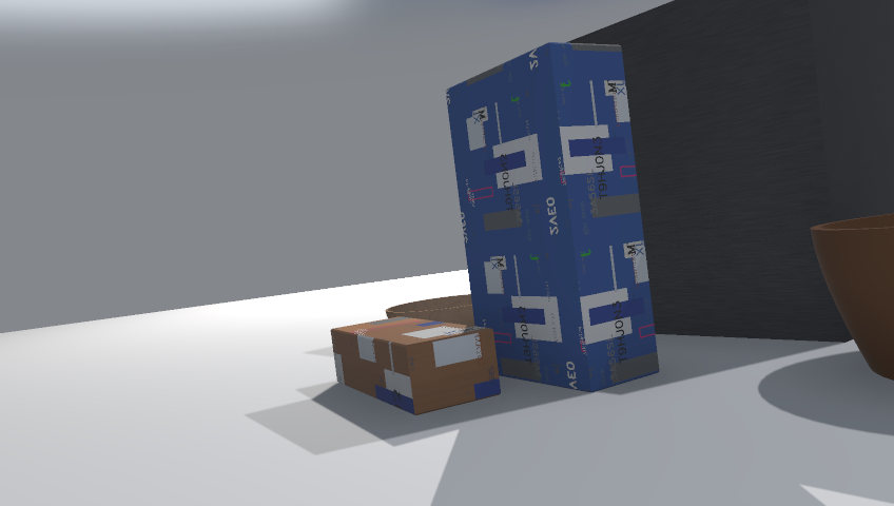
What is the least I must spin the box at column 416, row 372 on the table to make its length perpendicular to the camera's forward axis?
63°
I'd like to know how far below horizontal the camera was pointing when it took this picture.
2°
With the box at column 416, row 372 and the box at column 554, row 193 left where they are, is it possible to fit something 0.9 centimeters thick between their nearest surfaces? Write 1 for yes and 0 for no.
1
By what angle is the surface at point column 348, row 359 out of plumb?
0°
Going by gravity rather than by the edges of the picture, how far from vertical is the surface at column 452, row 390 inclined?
0°
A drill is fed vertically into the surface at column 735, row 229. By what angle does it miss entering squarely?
90°
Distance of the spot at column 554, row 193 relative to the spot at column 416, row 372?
10.2 centimeters
